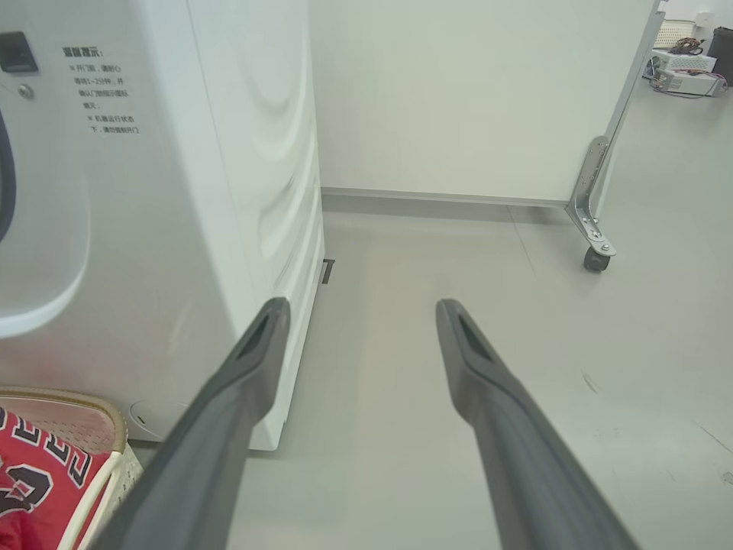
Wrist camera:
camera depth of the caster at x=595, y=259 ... 78.6 cm
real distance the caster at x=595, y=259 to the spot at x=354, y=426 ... 60.5 cm
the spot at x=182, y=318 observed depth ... 30.2 cm
